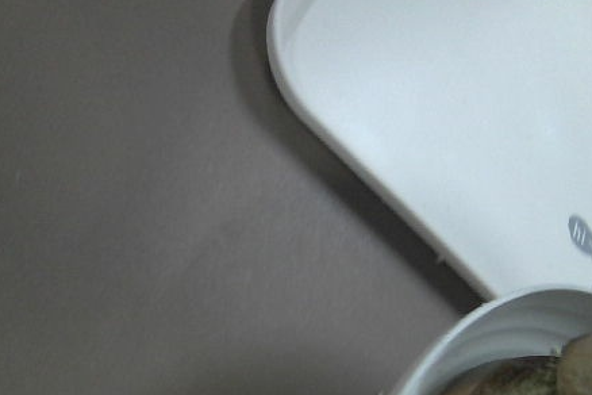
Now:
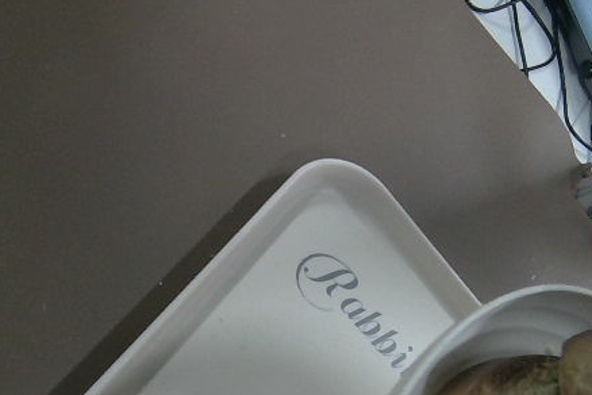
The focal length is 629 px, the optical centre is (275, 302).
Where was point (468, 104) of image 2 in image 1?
out of view
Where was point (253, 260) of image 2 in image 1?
out of view
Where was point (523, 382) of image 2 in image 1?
moved
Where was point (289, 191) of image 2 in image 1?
out of view
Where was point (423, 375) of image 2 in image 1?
moved
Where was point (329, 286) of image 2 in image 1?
out of view
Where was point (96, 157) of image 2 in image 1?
out of view
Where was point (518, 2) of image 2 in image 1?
out of view
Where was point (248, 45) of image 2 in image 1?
out of view
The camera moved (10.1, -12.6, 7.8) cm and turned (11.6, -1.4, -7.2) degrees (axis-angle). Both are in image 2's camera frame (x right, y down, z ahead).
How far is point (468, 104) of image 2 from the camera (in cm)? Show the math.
Match in image 1: out of view, so can't triangulate
Depth ≈ 34.3 cm
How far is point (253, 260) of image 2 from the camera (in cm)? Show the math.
Match in image 1: out of view, so can't triangulate
Depth ≈ 25.0 cm
